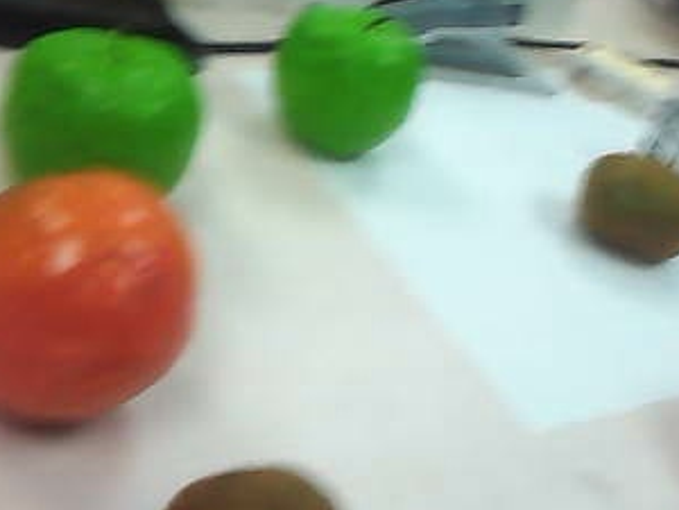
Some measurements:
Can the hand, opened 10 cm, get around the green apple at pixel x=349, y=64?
Yes.
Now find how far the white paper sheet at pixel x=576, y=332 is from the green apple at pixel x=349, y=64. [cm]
17.5 cm.
